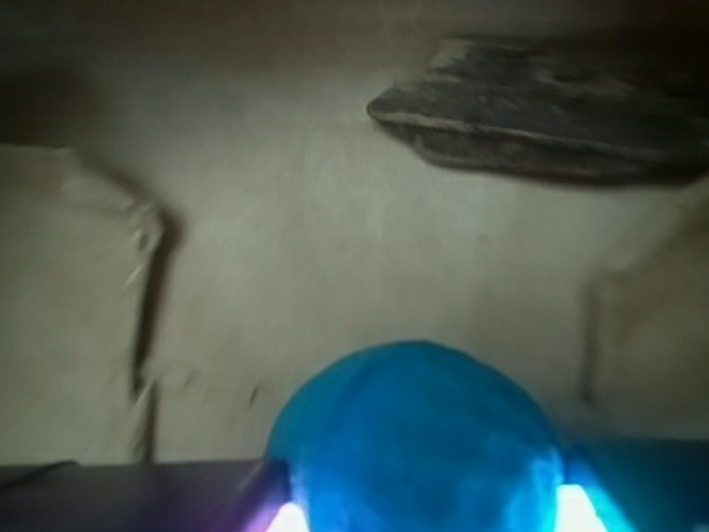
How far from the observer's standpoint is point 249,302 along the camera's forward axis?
140 mm

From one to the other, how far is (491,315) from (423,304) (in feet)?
0.048

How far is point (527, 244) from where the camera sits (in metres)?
0.130

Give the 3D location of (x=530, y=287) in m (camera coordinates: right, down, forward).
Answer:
(0.037, 0.005, 0.130)

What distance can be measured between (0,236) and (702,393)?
160 mm

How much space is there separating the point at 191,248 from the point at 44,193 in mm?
34

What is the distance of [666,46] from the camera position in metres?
0.121

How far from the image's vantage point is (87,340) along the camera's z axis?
0.466 ft

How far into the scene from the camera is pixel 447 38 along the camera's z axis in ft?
0.421

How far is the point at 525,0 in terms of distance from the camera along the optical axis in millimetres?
121

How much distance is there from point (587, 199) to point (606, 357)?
3.4 centimetres

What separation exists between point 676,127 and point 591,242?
0.093ft

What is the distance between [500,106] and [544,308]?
1.69 inches

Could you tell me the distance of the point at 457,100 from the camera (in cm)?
12.4

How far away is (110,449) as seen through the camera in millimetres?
143

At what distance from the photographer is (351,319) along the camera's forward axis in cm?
13.7

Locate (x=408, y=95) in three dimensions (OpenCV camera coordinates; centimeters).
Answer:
(1.1, -3.5, 12.9)

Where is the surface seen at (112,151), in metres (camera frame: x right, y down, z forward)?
(-0.053, -0.025, 0.138)
